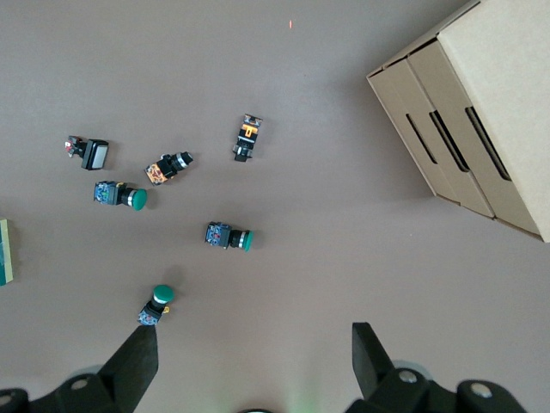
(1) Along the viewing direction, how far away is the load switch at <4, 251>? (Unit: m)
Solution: 0.597 meters, roughly.
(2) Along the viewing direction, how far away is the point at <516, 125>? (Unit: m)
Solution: 0.315 meters, roughly.
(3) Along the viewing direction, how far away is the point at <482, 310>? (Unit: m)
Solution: 0.641 meters, roughly.
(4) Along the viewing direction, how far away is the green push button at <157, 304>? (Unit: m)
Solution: 0.603 meters, roughly.
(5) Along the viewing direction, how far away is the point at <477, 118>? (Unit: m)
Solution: 0.321 meters, roughly.
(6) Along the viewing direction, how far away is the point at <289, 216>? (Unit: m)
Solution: 0.596 meters, roughly.
